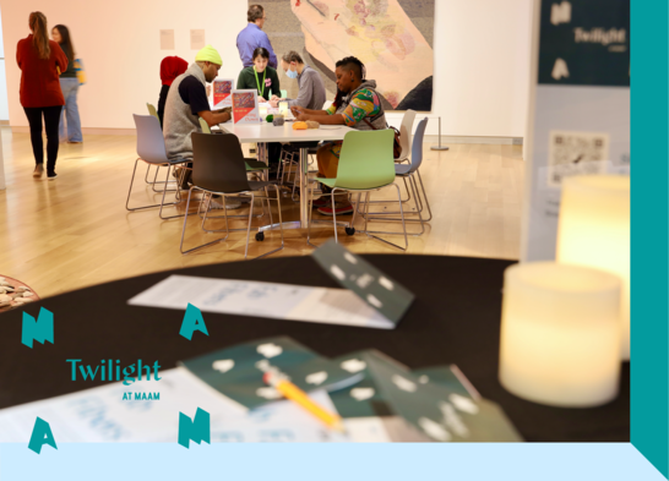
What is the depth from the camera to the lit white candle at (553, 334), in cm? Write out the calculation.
Opposite edges: (556, 262), (556, 406)
Actual size across the view ≈ 15.3 cm
Size in pixels = 406 − 262 = 144 px
Focal length ≈ 620 px
Distance = focal length × actual size ÷ size in pixels = 620 × 15.3 ÷ 144 = 65.9 cm
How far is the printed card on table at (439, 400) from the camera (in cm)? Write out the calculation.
Opposite edges: (372, 378), (522, 441)
Actual size across the view ≈ 16.5 cm
Size in pixels = √((522 − 372)² + (441 − 378)²) = 163 px
Distance = focal length × actual size ÷ size in pixels = 620 × 16.5 ÷ 163 = 62.8 cm
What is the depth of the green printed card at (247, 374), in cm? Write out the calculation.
Opposite edges: (182, 362), (365, 374)
Actual size across the view ≈ 22.3 cm
Size in pixels = √((365 − 182)² + (374 − 362)²) = 183 px
Distance = focal length × actual size ÷ size in pixels = 620 × 22.3 ÷ 183 = 75.6 cm
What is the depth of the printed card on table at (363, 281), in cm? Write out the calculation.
Opposite edges: (318, 246), (406, 310)
Actual size across the view ≈ 16.5 cm
Size in pixels = √((406 − 318)² + (310 − 246)²) = 109 px
Distance = focal length × actual size ÷ size in pixels = 620 × 16.5 ÷ 109 = 93.9 cm
